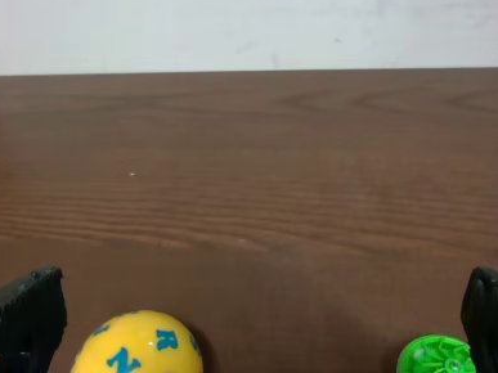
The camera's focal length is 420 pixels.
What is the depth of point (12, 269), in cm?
32.4
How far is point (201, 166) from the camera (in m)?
0.42
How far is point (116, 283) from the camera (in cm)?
30.6
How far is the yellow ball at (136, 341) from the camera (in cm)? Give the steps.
Real span ≈ 5.3 cm
Edge pixels: (86, 341), (194, 341)
Apparent span = 194 − 86 = 108 px
Depth = focal length × real span / apparent span = 420 × 5.3 / 108 = 20.6 cm
